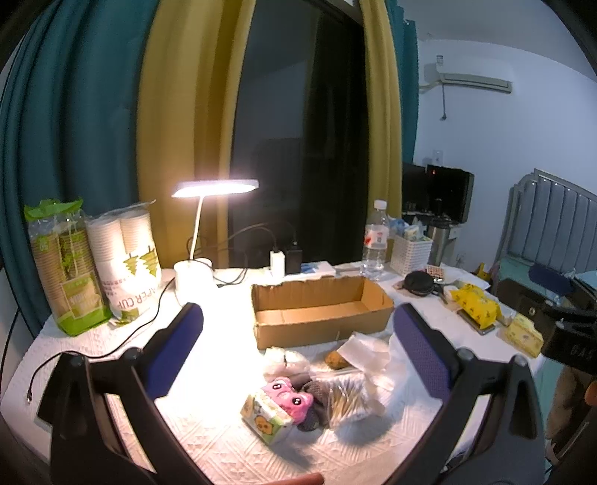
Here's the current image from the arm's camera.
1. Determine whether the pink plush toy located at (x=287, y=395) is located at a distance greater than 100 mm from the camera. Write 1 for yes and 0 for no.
1
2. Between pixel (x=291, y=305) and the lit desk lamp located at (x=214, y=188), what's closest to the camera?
the lit desk lamp located at (x=214, y=188)
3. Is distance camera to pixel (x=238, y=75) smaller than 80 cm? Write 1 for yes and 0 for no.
1
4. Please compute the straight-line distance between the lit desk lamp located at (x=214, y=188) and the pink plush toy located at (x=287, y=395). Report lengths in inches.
approximately 12.7 in
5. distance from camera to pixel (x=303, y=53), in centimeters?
approximately 86.5 cm
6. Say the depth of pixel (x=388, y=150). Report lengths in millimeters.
approximately 1062 mm
